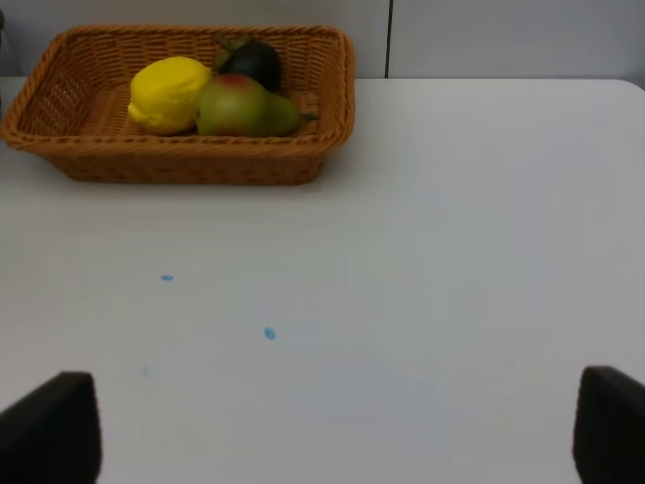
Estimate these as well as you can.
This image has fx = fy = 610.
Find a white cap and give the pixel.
Not visible.
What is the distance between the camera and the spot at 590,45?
63.8 cm.
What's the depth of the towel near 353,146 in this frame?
No towel visible.
